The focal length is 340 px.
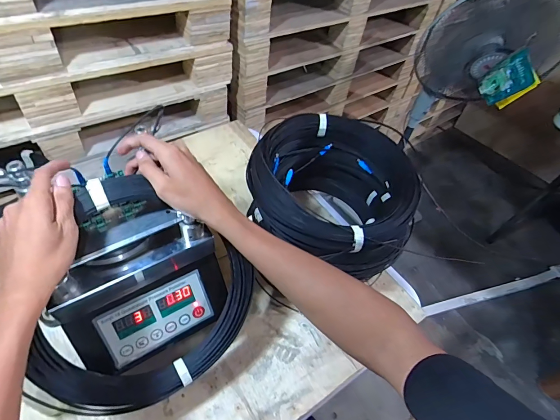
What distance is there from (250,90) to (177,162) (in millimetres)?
822

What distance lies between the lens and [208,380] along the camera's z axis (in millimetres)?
575

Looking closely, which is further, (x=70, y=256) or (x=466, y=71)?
(x=466, y=71)

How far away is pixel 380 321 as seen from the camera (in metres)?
0.359

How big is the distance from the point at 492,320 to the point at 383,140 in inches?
55.69

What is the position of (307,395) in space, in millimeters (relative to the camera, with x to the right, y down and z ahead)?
(46, 318, 576)

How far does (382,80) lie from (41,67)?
1.457 metres

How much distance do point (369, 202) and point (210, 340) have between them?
487 millimetres

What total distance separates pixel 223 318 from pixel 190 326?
52 millimetres

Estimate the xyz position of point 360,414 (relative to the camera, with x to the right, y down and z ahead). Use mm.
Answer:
(298, 756, 1254)

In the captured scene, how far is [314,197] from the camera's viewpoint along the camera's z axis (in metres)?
0.894

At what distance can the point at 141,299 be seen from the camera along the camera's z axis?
471 millimetres

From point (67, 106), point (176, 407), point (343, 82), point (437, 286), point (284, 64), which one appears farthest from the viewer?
point (437, 286)

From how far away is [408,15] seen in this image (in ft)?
4.927

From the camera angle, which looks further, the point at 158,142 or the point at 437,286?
the point at 437,286

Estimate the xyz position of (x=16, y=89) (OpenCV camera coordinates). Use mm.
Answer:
(-596, -273, 735)

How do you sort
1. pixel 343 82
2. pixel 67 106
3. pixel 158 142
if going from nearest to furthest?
pixel 158 142
pixel 67 106
pixel 343 82

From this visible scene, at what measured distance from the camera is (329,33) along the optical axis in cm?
128.2

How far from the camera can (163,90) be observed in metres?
0.975

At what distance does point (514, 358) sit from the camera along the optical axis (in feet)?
5.020

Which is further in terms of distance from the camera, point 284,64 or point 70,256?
point 284,64

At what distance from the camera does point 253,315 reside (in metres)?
0.658

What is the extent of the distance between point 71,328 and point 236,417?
0.966ft
